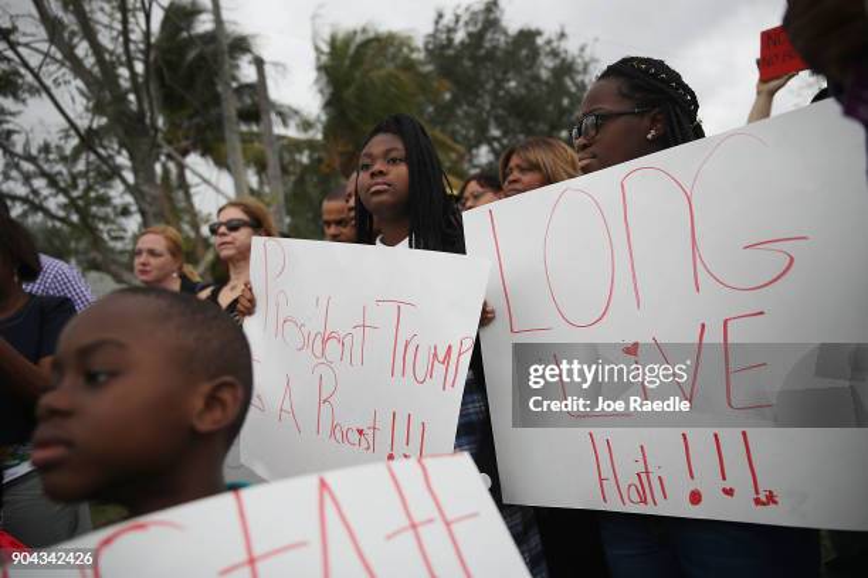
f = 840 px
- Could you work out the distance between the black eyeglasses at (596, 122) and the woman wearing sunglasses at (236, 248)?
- around 120 cm
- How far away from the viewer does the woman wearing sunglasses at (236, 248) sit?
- around 230 cm
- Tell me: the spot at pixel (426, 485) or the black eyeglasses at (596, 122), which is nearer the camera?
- the spot at pixel (426, 485)
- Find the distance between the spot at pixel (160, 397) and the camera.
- around 99 cm
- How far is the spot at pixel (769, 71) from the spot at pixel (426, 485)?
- around 117 cm
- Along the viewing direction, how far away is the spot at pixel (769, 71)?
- around 167 cm
